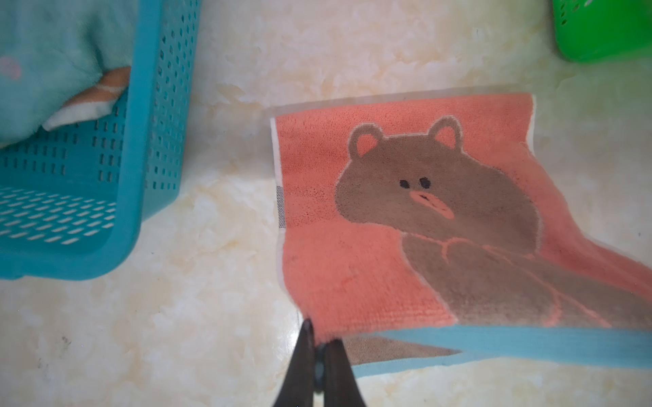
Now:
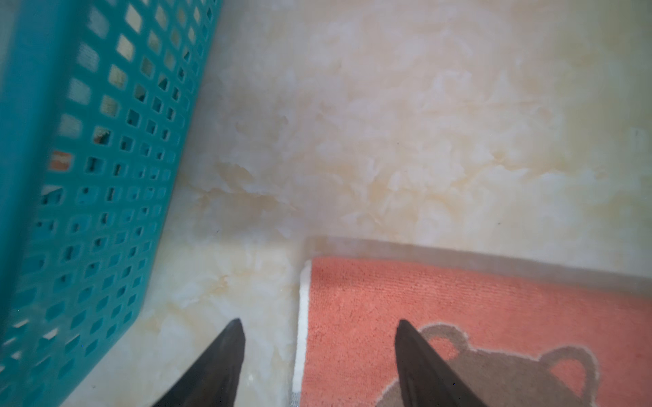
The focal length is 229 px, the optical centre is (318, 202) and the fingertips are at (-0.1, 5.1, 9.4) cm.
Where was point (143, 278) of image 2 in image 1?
[179, 163]
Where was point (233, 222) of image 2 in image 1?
[234, 124]
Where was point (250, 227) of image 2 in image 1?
[246, 126]
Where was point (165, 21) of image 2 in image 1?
out of view
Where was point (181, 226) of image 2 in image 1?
[198, 132]
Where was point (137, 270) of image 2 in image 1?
[176, 153]
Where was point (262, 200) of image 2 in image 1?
[252, 106]
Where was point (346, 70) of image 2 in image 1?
[295, 12]
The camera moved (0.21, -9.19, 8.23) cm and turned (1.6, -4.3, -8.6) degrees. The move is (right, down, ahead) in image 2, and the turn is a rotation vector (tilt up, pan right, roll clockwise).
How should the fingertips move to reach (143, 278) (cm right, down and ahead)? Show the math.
Match in image 1: (179, 163)
Lens distortion: small
With the camera's turn undone = (179, 163) rotated by (-1.6, 4.3, 8.6) degrees = (209, 153)
Disparity in y = 153 - 278 = -125 px
Pixels from centre = 153 - 202 = -49 px
Depth = (focal length * move down - pixels from centre * move ahead) / disparity = (229 * (-9.19) - (-49) * 8.23) / (-125) = (-2104.51 - (-403.27)) / (-125) = -1701.24 / (-125) = 13.6 cm
Right of the camera ≈ -10.4 cm
Down from the camera ≈ 4.3 cm
Offset = (right, down, depth) - fingertips = (-10.4, 4.3, 13.6) - (-0.1, 5.1, 9.4) = (-10.3, -0.8, 4.2) cm
Between the fingers? no
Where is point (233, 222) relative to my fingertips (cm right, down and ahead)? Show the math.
Match in image 1: (234, 124)
Lens distortion: small, but non-square pixels can throw off triangulation
Depth ≈ 15.7 cm
Right of the camera = (x - centre x) * depth / focal length = (233 - 318) * 15.7 / 229 = -5.8 cm
Down from the camera = (y - centre y) * depth / focal length = (222 - 202) * 15.7 / 229 = 1.4 cm
Offset = (right, down, depth) - fingertips = (-5.8, 1.4, 15.7) - (-0.1, 5.1, 9.4) = (-5.7, -3.7, 6.3) cm
Between the fingers? no
